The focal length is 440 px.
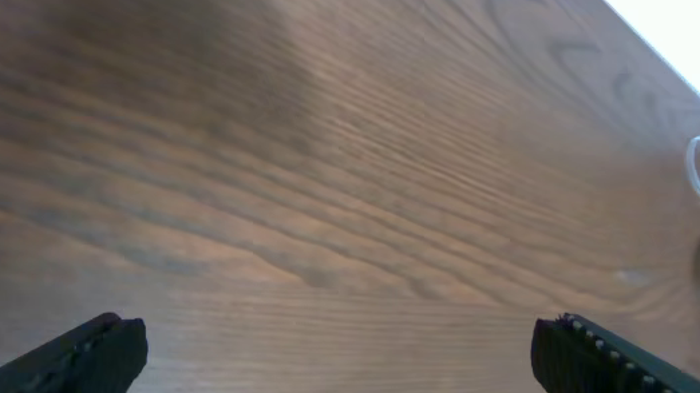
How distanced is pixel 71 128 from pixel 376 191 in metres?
0.168

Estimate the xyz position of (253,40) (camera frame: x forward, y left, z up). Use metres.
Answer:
(0.230, 0.052, 0.084)

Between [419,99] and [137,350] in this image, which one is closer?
[137,350]

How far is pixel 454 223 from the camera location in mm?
319

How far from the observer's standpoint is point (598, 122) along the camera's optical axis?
466mm

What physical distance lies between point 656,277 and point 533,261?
0.271m

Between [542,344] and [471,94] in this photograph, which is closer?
[542,344]

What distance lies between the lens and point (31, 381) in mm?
62

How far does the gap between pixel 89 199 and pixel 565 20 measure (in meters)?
0.452

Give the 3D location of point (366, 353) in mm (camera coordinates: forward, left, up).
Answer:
(265, -9, -95)

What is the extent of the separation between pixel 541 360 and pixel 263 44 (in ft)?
0.661

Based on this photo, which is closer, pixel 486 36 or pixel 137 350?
pixel 137 350

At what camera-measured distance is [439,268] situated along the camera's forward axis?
0.308m

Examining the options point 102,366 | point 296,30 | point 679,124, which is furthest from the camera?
point 679,124

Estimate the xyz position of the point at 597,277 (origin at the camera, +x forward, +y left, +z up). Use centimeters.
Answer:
(44.6, -25.2, -8.2)

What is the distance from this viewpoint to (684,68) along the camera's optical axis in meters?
0.622

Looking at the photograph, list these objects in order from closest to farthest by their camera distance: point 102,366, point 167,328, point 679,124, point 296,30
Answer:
point 102,366, point 167,328, point 296,30, point 679,124

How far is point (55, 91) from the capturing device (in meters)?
0.175

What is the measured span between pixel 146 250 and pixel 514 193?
28.8cm

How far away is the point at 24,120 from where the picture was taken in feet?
0.554

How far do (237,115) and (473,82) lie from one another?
200 mm

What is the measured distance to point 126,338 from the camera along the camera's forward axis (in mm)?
90

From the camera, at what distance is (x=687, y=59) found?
60.0 cm
